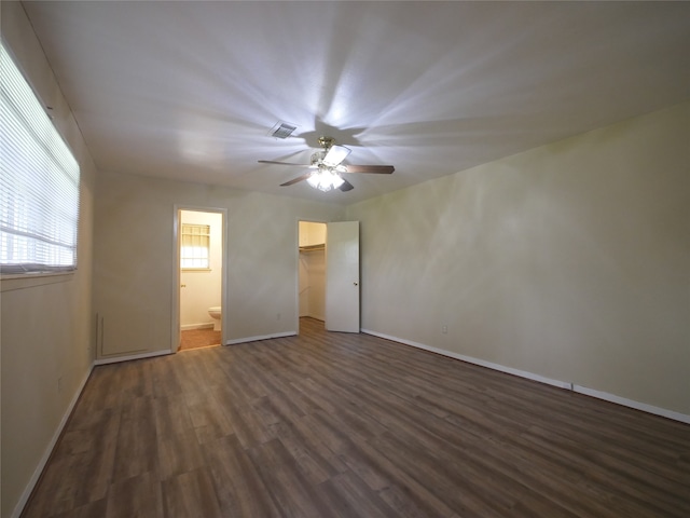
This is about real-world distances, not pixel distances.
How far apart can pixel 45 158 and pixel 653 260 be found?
452 cm

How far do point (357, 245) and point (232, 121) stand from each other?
10.7 ft

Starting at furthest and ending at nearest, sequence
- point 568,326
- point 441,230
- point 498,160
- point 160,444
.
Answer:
point 441,230 → point 498,160 → point 568,326 → point 160,444

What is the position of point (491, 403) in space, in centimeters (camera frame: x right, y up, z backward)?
(132, -130, -256)

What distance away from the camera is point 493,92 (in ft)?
6.73

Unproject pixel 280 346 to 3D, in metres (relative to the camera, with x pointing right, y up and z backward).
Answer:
(-0.99, -1.35, -4.36)

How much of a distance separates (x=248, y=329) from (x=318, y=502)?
3.46 m

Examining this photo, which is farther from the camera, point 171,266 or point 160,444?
point 171,266

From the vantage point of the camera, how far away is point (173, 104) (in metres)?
2.18

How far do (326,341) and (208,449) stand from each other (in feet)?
9.22

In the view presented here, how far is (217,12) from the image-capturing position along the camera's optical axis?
1.42 metres

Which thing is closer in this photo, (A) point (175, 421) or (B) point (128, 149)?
(A) point (175, 421)

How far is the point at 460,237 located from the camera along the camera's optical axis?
3.75 m

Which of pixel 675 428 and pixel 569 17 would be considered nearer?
pixel 569 17

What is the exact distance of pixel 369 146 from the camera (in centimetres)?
295

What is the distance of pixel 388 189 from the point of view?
4.63 metres

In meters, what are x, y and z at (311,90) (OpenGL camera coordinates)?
(-0.24, 1.20, -2.02)

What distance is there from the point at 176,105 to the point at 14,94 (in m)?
0.99

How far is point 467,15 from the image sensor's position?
1450 mm

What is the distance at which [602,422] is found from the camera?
88.0 inches

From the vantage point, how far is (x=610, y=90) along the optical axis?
2.06m

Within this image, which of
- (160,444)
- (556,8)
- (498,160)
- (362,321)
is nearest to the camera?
(556,8)

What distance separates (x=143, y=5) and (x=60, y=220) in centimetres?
167
